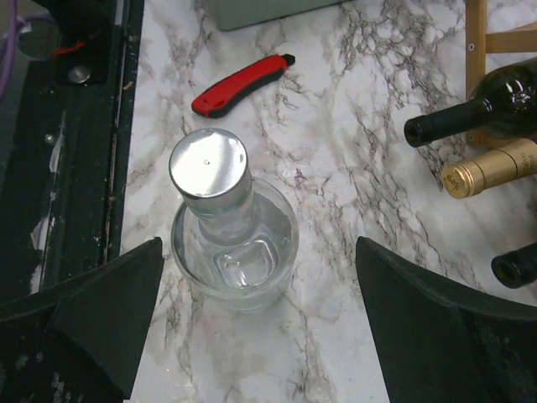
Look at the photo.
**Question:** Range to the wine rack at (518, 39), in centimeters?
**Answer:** That's 31.6 centimeters.

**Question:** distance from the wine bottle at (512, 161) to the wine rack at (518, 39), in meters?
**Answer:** roughly 0.161 meters

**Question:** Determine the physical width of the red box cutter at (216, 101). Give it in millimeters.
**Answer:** Probably around 32 millimeters.

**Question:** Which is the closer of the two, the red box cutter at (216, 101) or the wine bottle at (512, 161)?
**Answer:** The wine bottle.

